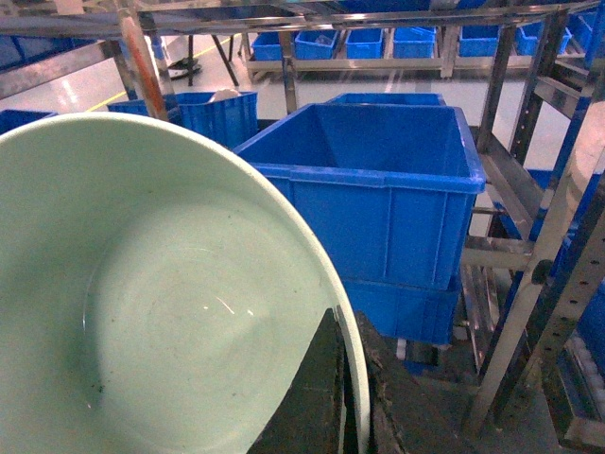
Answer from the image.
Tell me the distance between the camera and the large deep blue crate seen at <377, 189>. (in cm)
46.6 cm.
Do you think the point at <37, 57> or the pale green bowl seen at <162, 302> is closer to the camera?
The pale green bowl seen at <162, 302>.
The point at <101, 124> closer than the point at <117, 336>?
Yes.
